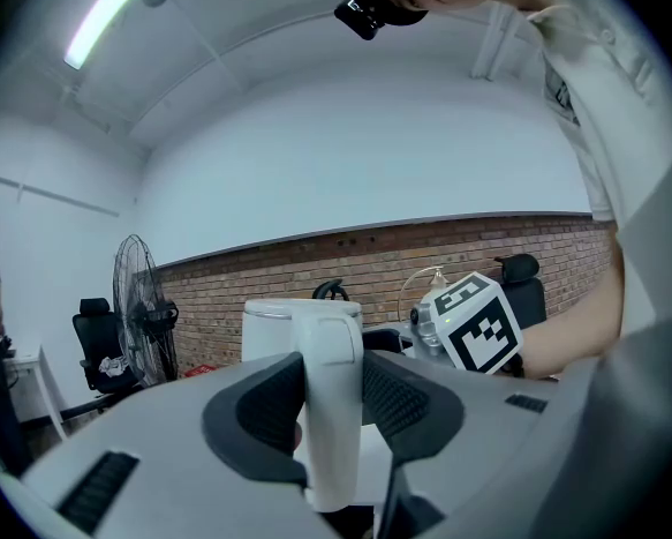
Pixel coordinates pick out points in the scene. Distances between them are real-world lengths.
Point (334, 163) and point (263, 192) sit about 19 in from each other.
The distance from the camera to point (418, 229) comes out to 38 in.
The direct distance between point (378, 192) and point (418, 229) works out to 13 in.
